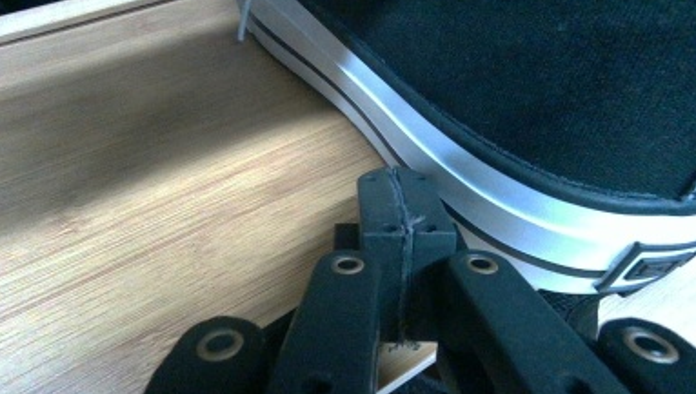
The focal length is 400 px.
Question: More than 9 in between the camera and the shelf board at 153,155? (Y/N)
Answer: N

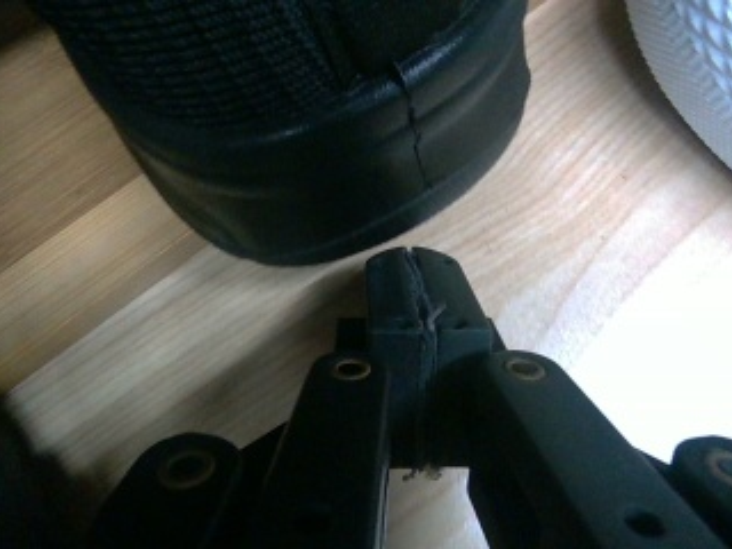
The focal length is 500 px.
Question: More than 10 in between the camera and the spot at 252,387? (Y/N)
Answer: N

